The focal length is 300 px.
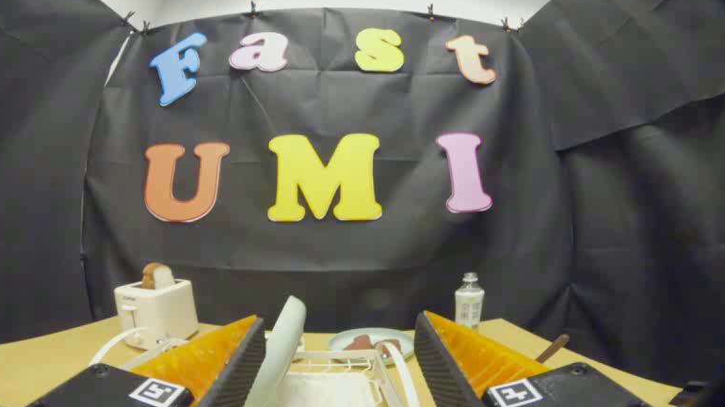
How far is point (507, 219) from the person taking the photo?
38.04 inches

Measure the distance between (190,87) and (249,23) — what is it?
42.4 cm

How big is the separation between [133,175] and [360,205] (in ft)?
2.64

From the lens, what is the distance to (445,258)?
3.078 ft

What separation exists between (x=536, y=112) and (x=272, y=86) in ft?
3.32

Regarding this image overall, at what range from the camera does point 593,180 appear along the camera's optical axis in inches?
32.48

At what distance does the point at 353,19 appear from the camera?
3.492 feet

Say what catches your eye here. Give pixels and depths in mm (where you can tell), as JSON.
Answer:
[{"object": "white toaster", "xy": [156, 310], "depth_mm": 480}, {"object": "white cord", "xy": [102, 352]}, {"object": "pale green plate", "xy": [284, 352]}, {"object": "small clear bottle", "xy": [469, 301]}]

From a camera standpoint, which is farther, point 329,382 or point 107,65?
point 107,65

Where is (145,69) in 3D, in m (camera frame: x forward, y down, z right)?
(0.889, -0.640, -0.889)

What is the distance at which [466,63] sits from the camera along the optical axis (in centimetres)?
107.2

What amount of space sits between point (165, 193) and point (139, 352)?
24.48 inches

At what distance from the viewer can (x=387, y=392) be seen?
38.8 centimetres

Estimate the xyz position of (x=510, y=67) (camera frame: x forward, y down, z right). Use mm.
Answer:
(1055, -659, 644)

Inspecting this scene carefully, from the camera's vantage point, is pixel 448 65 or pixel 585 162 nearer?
pixel 585 162

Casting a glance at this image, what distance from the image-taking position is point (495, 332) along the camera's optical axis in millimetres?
673

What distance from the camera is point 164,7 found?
1146 mm
